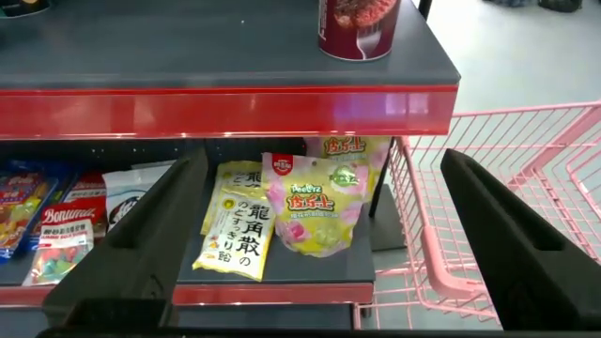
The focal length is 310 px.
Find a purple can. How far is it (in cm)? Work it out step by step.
Position in the image: (358, 22)
Opposite edges: (318, 30), (393, 30)
Size in pixels = 393 - 318 = 75 px
Physical size: about 6.0 cm
Depth = focal length * physical size / size in pixels = 310 * 6.0 / 75 = 24.8 cm
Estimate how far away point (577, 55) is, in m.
2.116
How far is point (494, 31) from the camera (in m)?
2.354
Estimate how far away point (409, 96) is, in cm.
24.5
